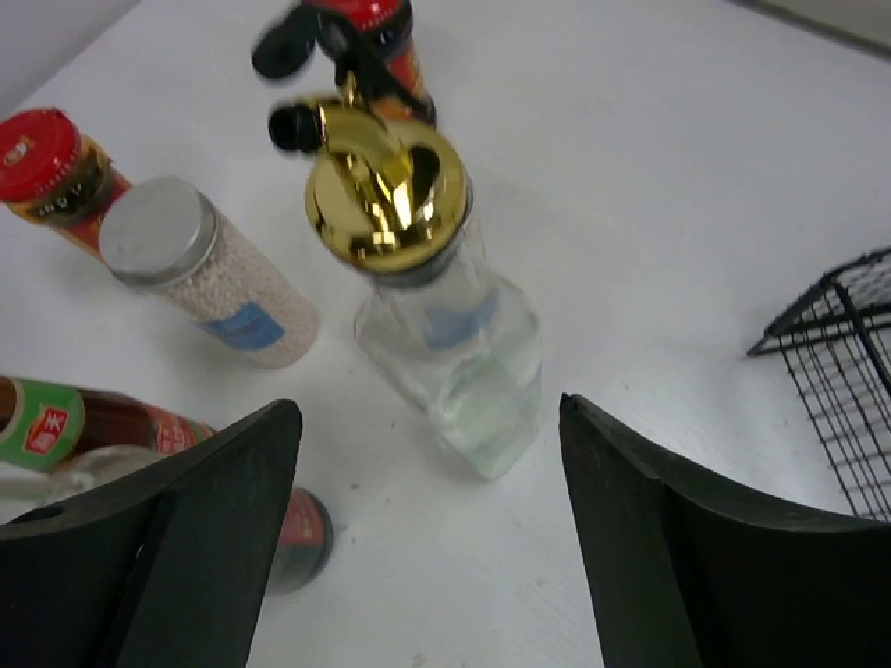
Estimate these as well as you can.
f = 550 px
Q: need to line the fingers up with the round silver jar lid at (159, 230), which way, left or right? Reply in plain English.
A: The side of the gripper that the round silver jar lid at (159, 230) is on is the left.
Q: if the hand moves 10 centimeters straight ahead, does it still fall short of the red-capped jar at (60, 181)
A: Yes.
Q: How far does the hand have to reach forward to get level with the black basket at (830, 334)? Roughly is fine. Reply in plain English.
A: The gripper's remaining advance to be level with the black basket at (830, 334) is 14 centimeters.
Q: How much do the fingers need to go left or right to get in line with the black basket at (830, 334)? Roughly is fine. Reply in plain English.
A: Lining my fingers up with the black basket at (830, 334) takes a sideways move of 25 centimeters right.
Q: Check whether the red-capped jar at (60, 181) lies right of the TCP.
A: No.
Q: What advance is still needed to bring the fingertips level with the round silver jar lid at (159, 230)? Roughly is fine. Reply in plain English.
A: Projected onto the approach axis, the distance from the fingertips to the round silver jar lid at (159, 230) comes to 13 centimeters.
